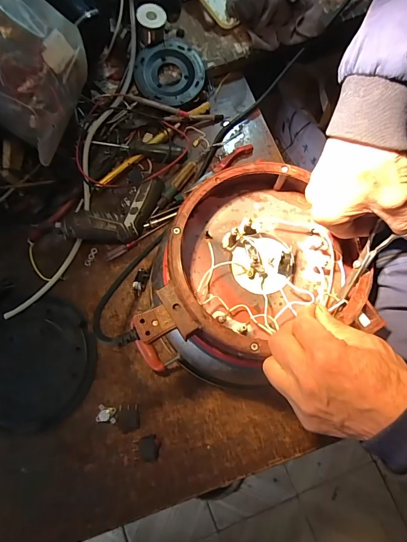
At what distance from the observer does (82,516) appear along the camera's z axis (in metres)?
0.43

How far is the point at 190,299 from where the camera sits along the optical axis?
1.067ft

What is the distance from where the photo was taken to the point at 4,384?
475mm

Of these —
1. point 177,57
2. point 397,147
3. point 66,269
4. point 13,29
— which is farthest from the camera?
point 177,57

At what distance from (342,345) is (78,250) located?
0.43 meters

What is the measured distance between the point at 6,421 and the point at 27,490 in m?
0.10

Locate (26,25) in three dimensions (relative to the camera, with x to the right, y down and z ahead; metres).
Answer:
(-0.221, -0.307, 0.414)

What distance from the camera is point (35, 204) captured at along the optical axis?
1.785ft

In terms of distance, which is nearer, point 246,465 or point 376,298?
point 376,298

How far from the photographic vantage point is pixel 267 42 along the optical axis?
1.956 feet

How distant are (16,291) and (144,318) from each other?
0.968 ft

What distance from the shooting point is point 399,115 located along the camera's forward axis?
9.39 inches

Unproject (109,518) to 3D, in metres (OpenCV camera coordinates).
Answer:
(-0.121, 0.320, 0.429)

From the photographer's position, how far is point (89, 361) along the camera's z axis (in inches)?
19.28

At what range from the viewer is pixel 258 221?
15.63 inches

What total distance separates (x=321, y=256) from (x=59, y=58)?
1.394 feet

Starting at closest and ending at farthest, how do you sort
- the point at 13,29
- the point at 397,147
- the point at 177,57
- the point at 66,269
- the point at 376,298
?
the point at 397,147
the point at 376,298
the point at 13,29
the point at 66,269
the point at 177,57

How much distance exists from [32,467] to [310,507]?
38.51 inches

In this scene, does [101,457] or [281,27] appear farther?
[281,27]

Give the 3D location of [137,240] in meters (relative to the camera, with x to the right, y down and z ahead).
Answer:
(-0.108, -0.049, 0.538)

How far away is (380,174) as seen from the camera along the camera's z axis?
10.28 inches

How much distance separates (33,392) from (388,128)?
0.52 meters

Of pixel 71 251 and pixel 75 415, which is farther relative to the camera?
pixel 71 251
